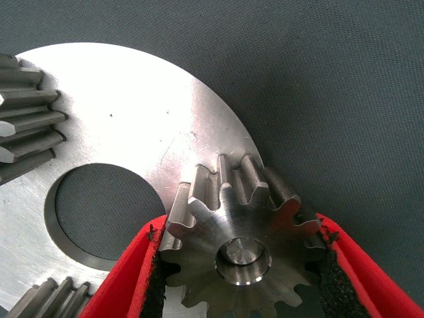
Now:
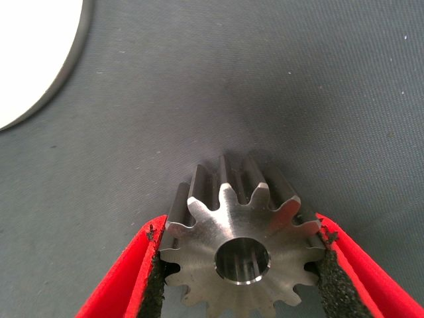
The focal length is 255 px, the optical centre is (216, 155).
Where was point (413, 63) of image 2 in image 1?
out of view
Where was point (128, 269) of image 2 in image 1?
on the gripper
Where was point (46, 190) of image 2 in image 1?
out of view
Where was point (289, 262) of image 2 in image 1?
moved
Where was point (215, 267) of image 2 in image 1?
moved
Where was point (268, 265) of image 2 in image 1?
moved
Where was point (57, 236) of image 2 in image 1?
out of view
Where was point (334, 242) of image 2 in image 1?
on the gripper
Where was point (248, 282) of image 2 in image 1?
moved
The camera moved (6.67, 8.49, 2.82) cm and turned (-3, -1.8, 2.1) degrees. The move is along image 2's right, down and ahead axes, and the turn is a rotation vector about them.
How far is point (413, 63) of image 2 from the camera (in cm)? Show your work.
Same point in image 1: out of view, so can't triangulate
Depth by eye ≈ 9.7 cm
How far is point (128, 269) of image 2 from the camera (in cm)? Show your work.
Same point in image 1: it moves with the camera, so can't triangulate
Depth by eye ≈ 6.8 cm
